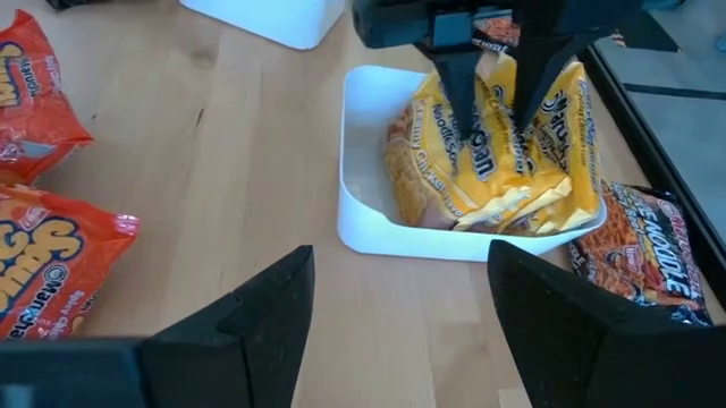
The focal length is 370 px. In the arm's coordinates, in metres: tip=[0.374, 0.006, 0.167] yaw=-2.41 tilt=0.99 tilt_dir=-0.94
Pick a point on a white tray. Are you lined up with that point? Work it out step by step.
White tray: at (363, 215)
Going straight down, the gripper lands at: (338, 377)
Gap right in the image ≈ 0.006 m
Gap up in the image ≈ 0.087 m
Image right, in the arm's axes = (cos(yaw), sin(yaw)) = (cos(-2.41), sin(-2.41)) = (-0.744, -0.668)
Image up, in the arm's axes = (-sin(yaw), cos(yaw)) = (0.668, -0.744)
Move = gap right · image right + gap up · image up = 0.006 · (-0.744, -0.668) + 0.087 · (0.668, -0.744) = (0.054, -0.069) m
New position = tip + move = (0.374, 0.006) + (0.054, -0.069) = (0.428, -0.063) m
Length of the move = √(0.054² + (-0.069)²) = 0.088 m
Lined up (within 0.02 m)? 0.088 ≥ 0.02, so no
